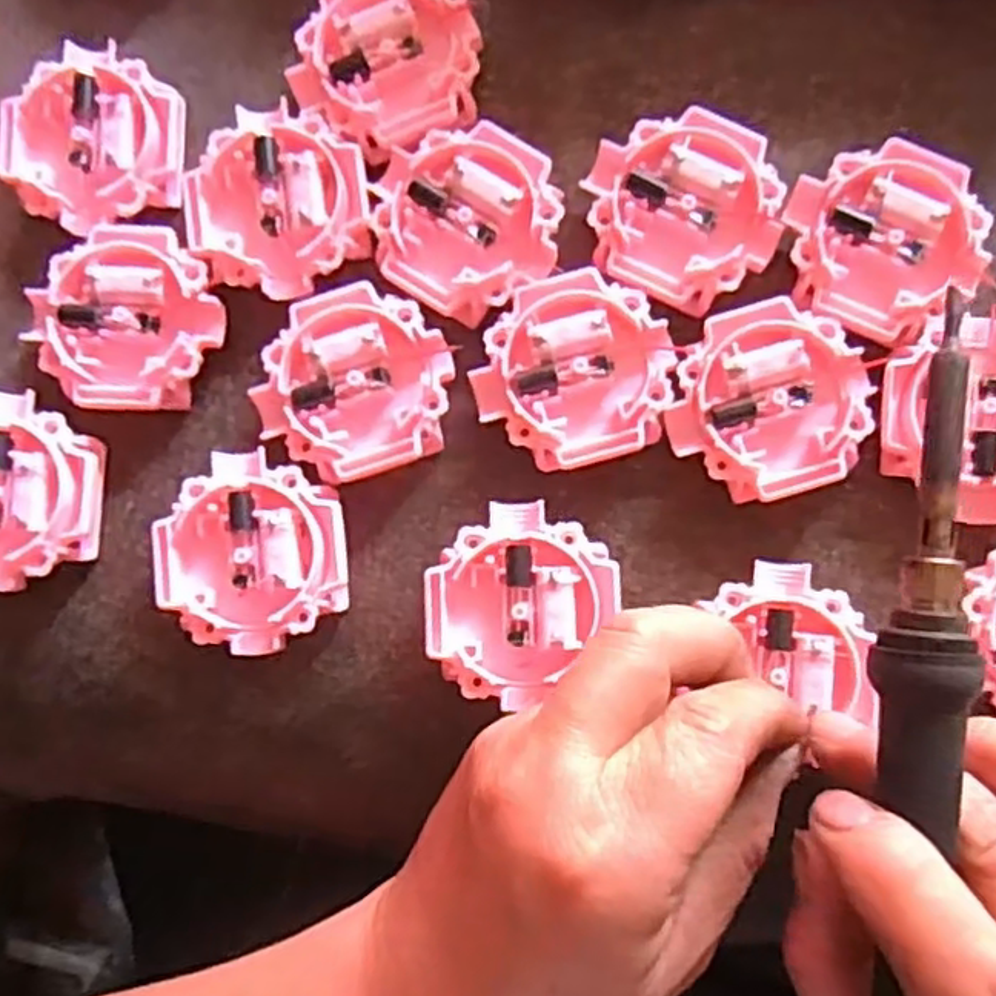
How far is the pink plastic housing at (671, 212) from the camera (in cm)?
26.9
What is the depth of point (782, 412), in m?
0.255
